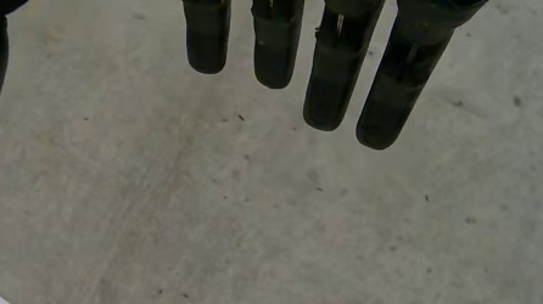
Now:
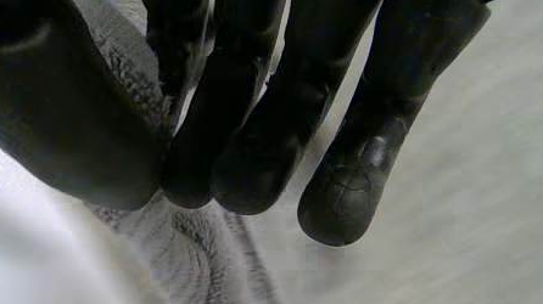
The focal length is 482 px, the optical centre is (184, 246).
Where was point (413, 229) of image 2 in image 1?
[296, 185]
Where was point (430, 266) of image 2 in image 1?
[321, 213]
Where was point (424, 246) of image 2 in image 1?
[310, 197]
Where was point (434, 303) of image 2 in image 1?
[336, 244]
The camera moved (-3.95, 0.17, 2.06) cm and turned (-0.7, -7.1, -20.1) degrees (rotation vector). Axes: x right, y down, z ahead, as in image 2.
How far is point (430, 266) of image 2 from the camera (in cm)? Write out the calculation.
Same point in image 1: (321, 213)
Lens distortion: small
With the camera's turn undone = (321, 213) rotated by (0.7, 7.1, 20.1) degrees = (391, 268)
Disparity in x = 391 - 430 = -39 px
Pixels from centre = 391 - 184 = 207 px
Depth = (focal length * move right - pixels from centre * move ahead) / disparity = (482 * (-3.95) - 207 * 2.06) / (-39) = (-1903.9 - 426.42) / (-39) = -2330.32 / (-39) = 59.8 cm
